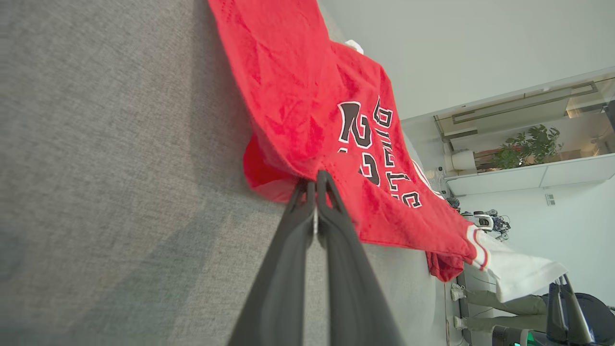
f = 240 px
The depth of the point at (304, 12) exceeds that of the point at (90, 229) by 9 centimetres.
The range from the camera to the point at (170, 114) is 11 centimetres.
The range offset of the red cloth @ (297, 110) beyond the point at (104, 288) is 8 centimetres.
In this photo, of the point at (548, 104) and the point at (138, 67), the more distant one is the point at (548, 104).
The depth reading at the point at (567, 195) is 262 centimetres.
